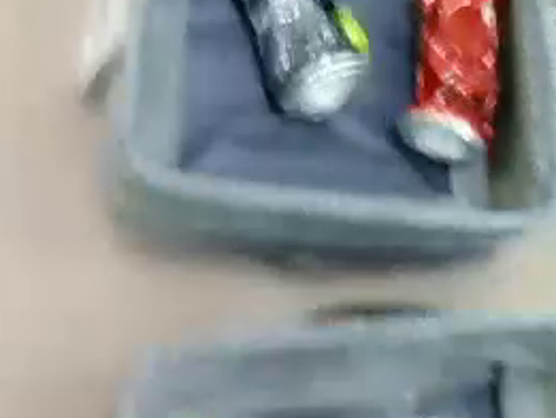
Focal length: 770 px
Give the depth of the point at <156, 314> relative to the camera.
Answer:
around 39.2cm
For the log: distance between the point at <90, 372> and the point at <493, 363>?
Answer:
around 20.7cm
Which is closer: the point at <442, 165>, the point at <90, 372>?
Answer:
the point at <90, 372>
